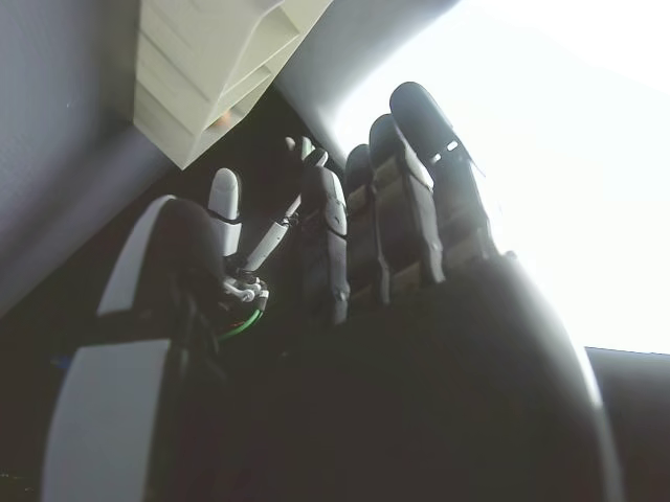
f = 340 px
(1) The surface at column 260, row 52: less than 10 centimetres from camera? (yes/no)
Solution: No.
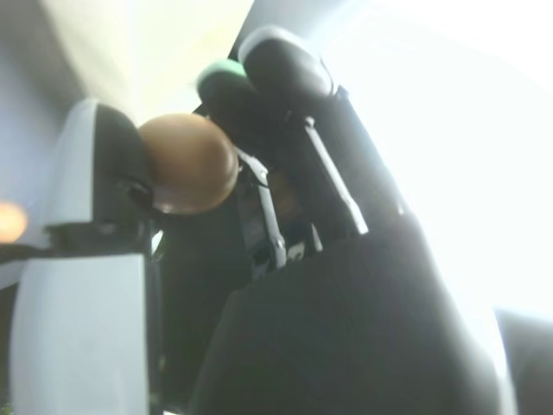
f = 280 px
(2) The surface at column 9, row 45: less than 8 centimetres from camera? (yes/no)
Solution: No.
